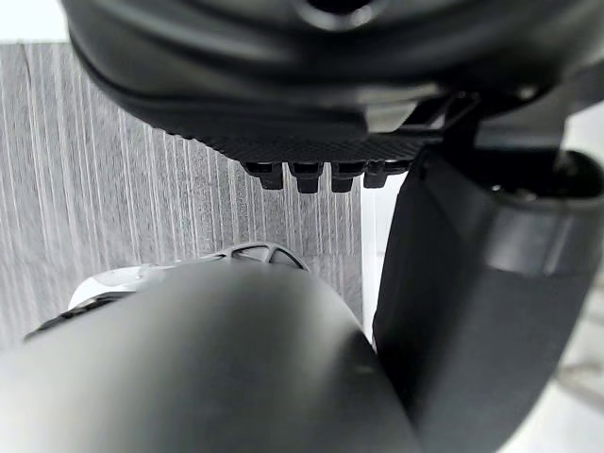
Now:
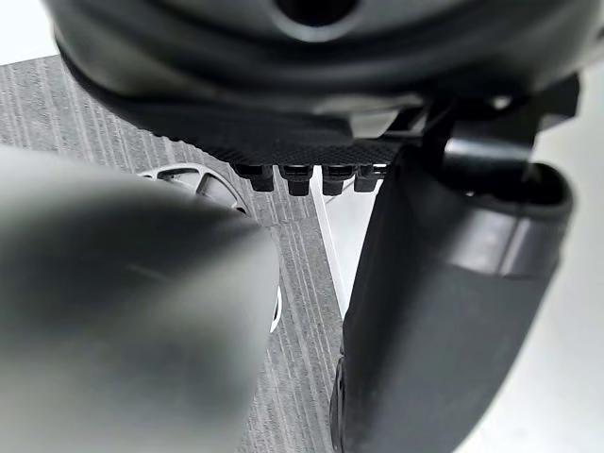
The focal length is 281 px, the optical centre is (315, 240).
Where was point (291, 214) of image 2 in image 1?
[336, 248]
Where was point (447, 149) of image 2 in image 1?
moved
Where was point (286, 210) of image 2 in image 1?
[330, 244]
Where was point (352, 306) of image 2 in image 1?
on the gripper
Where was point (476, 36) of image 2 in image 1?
on the gripper
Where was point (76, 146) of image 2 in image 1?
[136, 143]
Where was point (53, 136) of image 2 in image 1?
[113, 127]
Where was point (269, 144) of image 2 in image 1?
on the gripper
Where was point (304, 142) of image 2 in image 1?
on the gripper
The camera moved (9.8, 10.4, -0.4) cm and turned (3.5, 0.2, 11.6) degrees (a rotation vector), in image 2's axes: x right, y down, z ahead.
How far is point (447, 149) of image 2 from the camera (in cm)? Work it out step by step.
In image 1: it moved, so can't triangulate
Depth by eye ≈ 4.9 cm
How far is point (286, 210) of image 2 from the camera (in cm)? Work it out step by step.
In image 1: (330, 244)
Lens distortion: small
Corrected for the turn = (330, 244) rotated by (-3.5, -0.2, -11.6) degrees = (331, 258)
Shift in y = 258 − 210 = 48 px
Pixels from centre = 258 − 240 = 18 px
Depth = (focal length × move down − pixels from centre × move ahead) ÷ shift = (281 × 10.4 − 18 × (-0.4)) ÷ 48 = (2922.4 − (-7.2)) ÷ 48 = 2929.6 ÷ 48 = 61.0 cm
